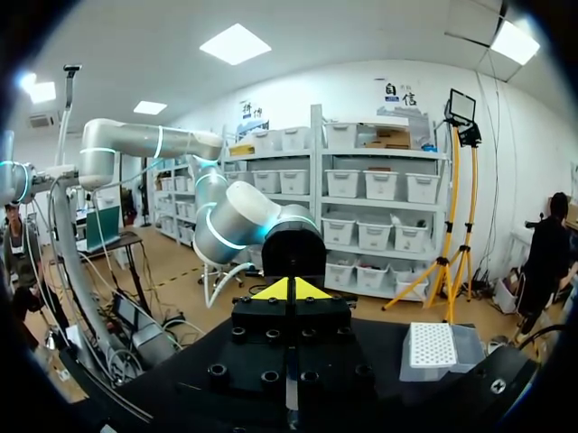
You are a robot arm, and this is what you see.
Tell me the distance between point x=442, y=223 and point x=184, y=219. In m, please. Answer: Measured point to point, point x=442, y=223 and point x=184, y=219 are 3.48 m apart.
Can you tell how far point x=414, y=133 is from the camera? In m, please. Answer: The picture puts point x=414, y=133 at a depth of 1.58 m.
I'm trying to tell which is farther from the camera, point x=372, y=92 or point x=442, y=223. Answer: Of point x=372, y=92 and point x=442, y=223, the camera is farther from point x=372, y=92.
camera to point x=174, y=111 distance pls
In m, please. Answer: The estimated depth of point x=174, y=111 from the camera is 3.06 m.
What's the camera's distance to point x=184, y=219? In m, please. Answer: The picture puts point x=184, y=219 at a depth of 2.74 m.
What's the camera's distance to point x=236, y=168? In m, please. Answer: The range from the camera to point x=236, y=168 is 2.55 m.
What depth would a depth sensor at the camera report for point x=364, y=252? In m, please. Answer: The distance from the camera to point x=364, y=252 is 1.53 m.
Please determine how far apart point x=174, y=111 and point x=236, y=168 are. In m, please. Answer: A string stretched from point x=174, y=111 to point x=236, y=168 would measure 2.33 m.
